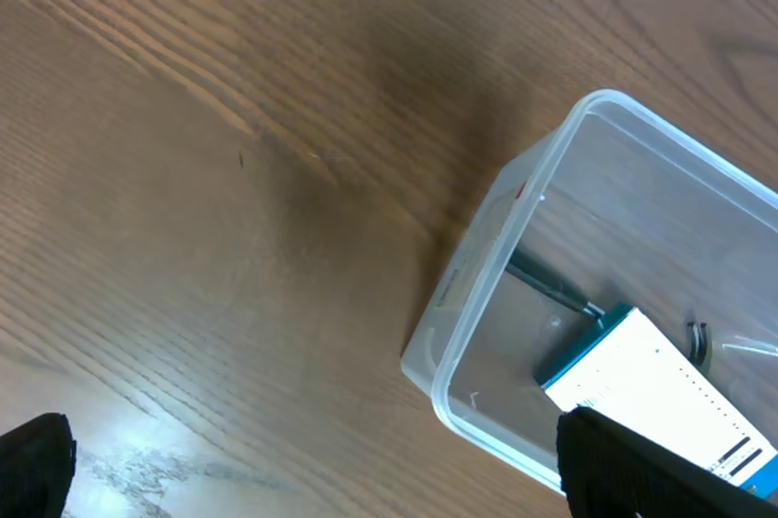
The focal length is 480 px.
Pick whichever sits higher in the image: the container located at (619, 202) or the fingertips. The container located at (619, 202).
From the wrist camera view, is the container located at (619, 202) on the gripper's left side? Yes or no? No.
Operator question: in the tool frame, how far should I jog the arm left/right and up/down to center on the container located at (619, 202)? Right: 207 mm, then down: 38 mm.
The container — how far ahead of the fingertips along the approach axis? Roughly 257 mm.
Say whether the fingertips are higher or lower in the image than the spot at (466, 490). Higher.
